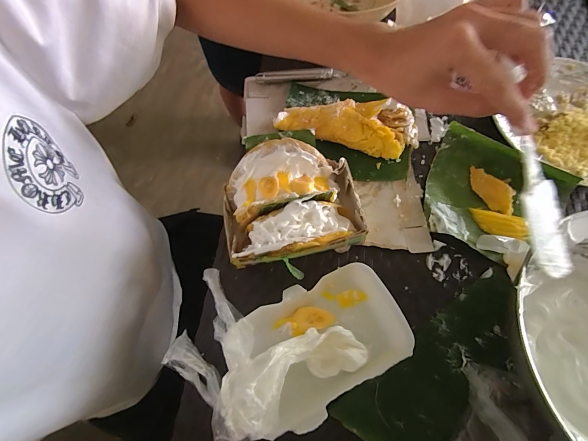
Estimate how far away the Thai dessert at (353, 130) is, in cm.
43.3
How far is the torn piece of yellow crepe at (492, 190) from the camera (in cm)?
40.0
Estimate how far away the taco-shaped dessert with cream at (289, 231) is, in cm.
35.0
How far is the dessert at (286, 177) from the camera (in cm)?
37.5
